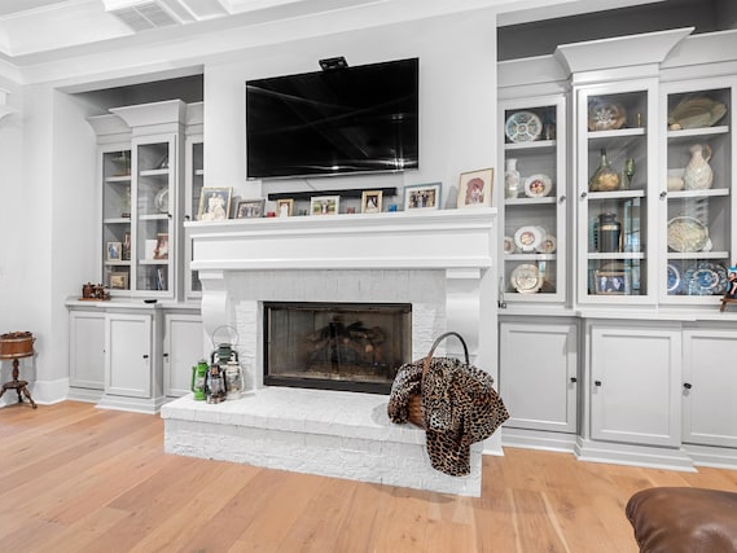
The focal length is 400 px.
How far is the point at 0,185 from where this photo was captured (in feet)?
10.6

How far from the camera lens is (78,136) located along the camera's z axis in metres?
3.52

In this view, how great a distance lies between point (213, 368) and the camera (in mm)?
2451

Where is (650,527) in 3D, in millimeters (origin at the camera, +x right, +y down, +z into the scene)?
(573, 510, 816)

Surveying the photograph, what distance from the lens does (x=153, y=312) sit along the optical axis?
3.13 meters

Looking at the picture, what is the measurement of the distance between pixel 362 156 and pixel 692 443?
256 cm

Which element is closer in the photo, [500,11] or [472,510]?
[472,510]

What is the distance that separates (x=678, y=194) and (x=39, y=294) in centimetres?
473

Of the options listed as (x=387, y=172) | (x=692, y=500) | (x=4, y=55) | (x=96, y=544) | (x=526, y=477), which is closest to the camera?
(x=692, y=500)

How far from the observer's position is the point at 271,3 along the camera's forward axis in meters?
2.51

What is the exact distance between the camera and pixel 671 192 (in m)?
2.45

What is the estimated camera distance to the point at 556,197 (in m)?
2.61

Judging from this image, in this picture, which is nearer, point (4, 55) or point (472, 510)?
point (472, 510)

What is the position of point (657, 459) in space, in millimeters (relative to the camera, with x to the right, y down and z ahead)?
(1615, 1021, 2249)

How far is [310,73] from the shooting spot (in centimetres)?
261

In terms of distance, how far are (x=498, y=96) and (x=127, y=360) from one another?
3359mm

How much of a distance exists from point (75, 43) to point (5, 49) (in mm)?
637

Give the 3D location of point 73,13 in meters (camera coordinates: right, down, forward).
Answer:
(-2.17, -1.93, 2.97)

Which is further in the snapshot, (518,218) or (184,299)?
(184,299)

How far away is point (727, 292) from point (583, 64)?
5.17 ft

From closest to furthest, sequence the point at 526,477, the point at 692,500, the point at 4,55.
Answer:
the point at 692,500
the point at 526,477
the point at 4,55

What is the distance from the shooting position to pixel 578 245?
2.50 m

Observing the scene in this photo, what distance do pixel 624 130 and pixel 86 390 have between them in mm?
4459
